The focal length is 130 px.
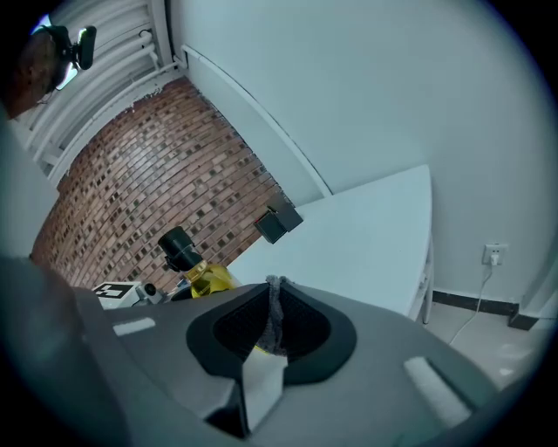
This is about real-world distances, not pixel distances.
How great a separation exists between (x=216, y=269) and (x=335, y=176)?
1.790 feet

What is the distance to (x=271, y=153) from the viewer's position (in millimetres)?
734

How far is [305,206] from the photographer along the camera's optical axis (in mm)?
717

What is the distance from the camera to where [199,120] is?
2.484 feet

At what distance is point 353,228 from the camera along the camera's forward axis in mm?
263

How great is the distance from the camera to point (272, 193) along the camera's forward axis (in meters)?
0.926

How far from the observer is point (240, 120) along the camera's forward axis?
0.718m

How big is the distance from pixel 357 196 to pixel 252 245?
607 millimetres

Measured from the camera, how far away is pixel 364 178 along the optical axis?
41.0cm

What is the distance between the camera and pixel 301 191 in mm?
772

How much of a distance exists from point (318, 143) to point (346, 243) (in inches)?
16.30

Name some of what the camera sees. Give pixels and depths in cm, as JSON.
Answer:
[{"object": "bottle", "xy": [197, 272], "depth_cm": 12.6}, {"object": "thin grey cloth", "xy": [275, 324], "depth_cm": 9.3}]

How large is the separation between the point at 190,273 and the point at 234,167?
2.830 feet

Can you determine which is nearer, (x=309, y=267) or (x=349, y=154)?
(x=309, y=267)

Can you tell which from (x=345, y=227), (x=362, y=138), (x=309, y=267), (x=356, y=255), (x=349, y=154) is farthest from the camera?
(x=349, y=154)

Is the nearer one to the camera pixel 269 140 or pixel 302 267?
pixel 302 267

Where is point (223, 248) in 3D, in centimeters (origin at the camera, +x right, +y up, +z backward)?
(-35.3, -17.9, -80.6)

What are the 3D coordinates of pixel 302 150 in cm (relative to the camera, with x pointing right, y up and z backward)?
(10.9, 31.9, -55.3)
